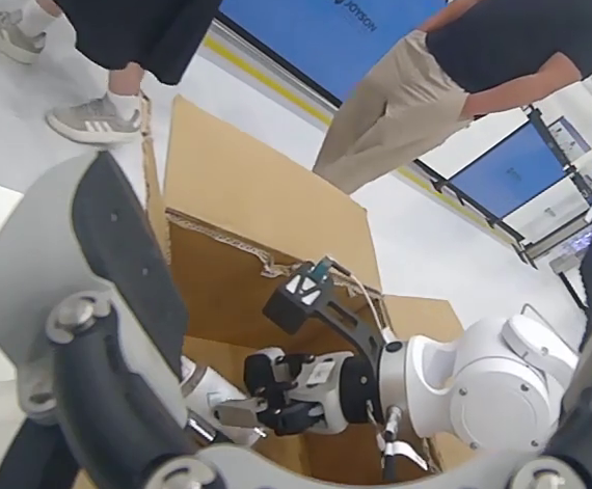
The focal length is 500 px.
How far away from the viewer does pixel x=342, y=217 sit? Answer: about 24 inches
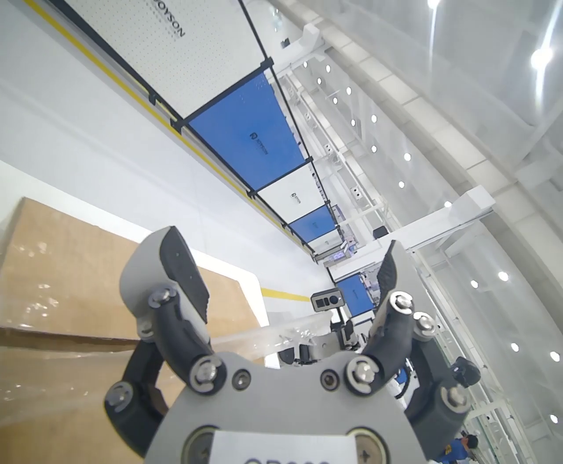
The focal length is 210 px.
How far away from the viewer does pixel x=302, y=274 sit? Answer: about 167 inches
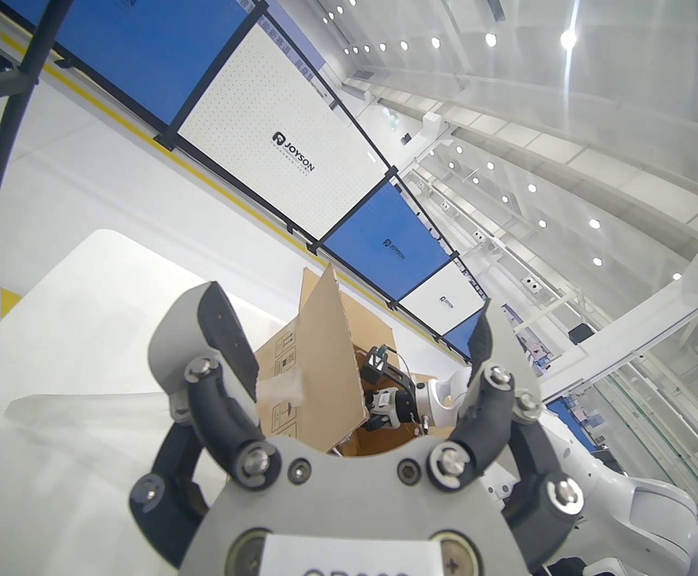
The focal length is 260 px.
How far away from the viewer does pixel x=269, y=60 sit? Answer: about 67 inches
